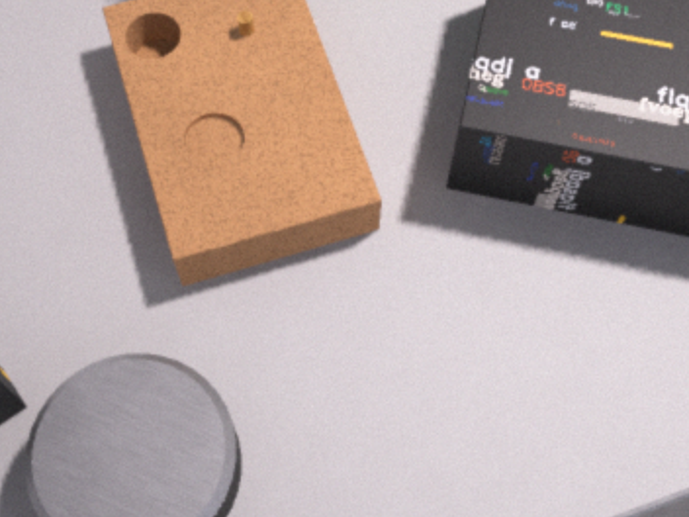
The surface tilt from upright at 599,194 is 0 degrees.
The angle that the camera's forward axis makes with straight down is 24 degrees.
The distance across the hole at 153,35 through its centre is 3 cm.
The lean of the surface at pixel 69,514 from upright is 90 degrees.
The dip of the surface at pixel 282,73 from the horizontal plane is 0 degrees.
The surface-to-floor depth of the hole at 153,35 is 2 cm.
